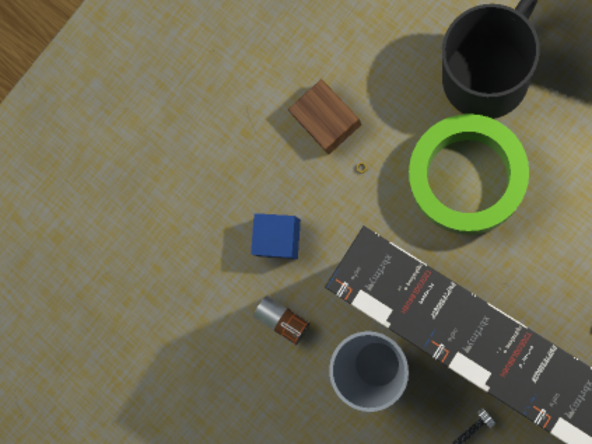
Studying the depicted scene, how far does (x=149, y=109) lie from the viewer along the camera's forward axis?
1013mm

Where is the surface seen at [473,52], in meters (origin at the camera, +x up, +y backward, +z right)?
(0.166, -0.965, 0.174)

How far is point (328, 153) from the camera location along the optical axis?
0.97 meters

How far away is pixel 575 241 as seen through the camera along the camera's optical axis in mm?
939

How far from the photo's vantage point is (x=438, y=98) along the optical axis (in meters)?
0.97

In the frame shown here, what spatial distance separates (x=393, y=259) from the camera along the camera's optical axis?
760 mm

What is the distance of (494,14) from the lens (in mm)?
886

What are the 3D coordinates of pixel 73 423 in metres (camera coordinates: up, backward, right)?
(-0.203, -0.996, -0.224)

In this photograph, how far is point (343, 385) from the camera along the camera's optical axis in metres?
0.87

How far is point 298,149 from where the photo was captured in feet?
3.24

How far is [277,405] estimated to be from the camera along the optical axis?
967 millimetres

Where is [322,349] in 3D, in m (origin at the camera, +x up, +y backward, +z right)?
(-0.124, -0.966, 0.026)
